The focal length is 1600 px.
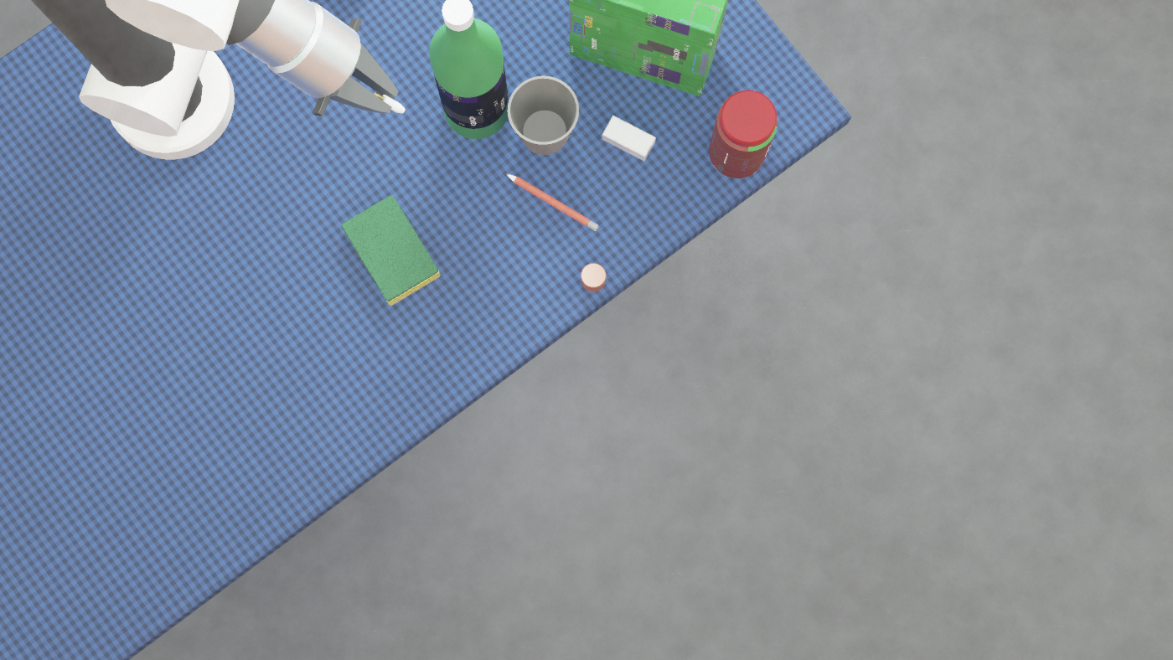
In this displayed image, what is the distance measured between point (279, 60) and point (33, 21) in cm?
146.7

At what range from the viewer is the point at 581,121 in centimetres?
185.2

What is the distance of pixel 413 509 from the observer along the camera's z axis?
8.543 feet

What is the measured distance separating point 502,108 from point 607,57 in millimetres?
140

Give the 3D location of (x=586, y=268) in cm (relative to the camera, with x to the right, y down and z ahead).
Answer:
(0.0, -6.9, 179.7)

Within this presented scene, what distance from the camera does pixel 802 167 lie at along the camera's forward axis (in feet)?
8.892

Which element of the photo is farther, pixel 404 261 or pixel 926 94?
pixel 926 94

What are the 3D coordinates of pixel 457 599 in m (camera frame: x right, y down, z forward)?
(-0.207, 0.434, 2.579)

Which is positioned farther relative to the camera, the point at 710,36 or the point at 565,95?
the point at 565,95

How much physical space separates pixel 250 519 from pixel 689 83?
0.695 m

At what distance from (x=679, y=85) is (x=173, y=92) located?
56.5 centimetres

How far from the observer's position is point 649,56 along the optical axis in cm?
178.4

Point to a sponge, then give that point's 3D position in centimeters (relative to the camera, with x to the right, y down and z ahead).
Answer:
(390, 250), at (-21.9, -9.0, 179.3)

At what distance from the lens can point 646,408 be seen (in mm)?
2636

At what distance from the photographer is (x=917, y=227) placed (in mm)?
2693

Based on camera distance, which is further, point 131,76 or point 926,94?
point 926,94

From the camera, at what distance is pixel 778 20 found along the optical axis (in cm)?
275.7

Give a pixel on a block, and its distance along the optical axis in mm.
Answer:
[628, 138], 1827 mm

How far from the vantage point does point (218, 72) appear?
5.982 feet
